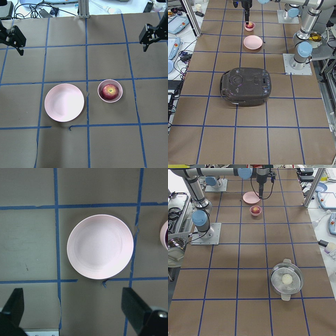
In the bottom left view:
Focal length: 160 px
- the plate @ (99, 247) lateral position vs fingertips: 10 centimeters right
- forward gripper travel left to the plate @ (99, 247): 35 centimeters
